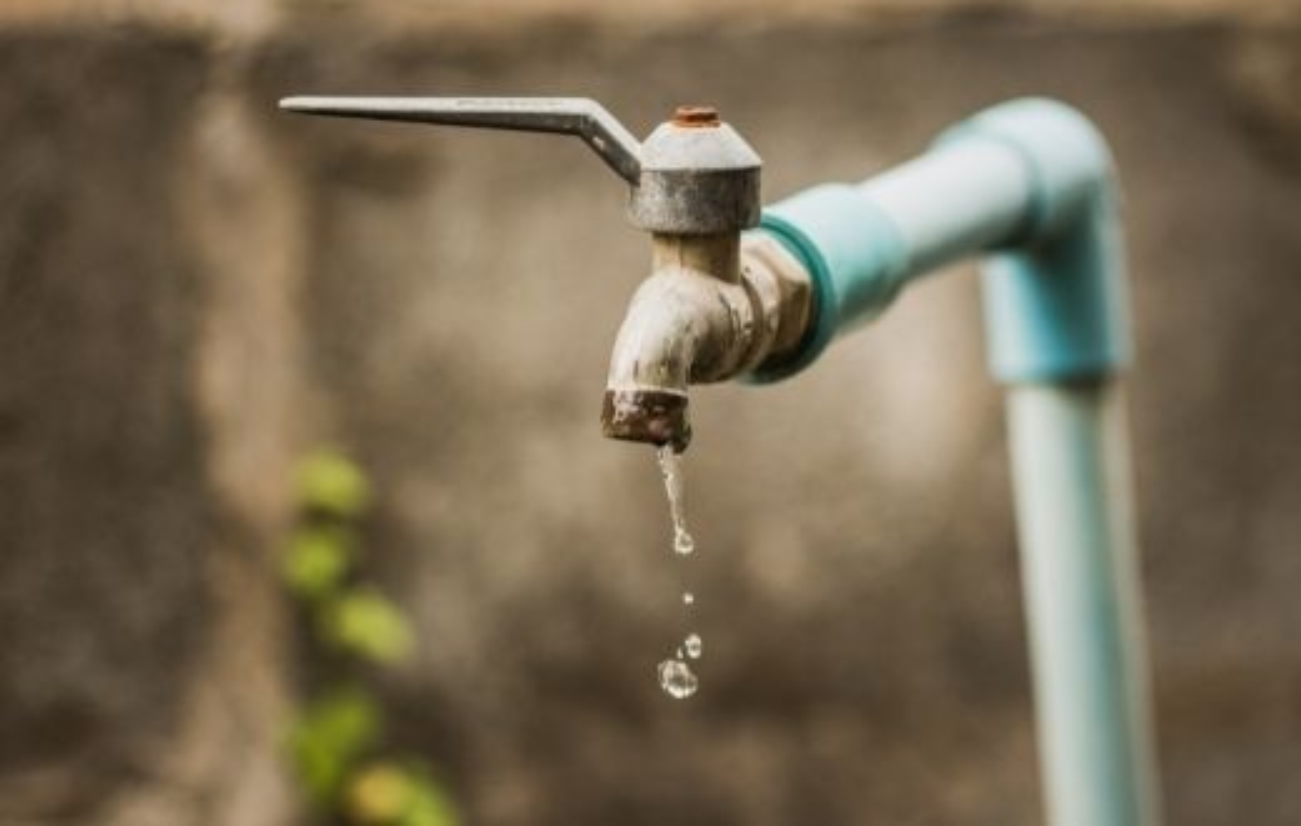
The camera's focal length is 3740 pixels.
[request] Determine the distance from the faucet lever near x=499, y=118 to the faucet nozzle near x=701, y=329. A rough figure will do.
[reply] Around 6 cm
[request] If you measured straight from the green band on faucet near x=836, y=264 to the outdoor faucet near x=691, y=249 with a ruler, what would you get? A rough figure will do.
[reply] Around 6 cm
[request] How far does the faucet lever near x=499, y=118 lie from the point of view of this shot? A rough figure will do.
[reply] Around 73 cm
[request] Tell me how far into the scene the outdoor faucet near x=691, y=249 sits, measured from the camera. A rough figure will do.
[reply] Around 75 cm
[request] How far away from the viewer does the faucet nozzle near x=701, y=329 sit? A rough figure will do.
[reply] Around 73 cm
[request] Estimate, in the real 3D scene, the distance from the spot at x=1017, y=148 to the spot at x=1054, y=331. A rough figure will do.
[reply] Around 7 cm
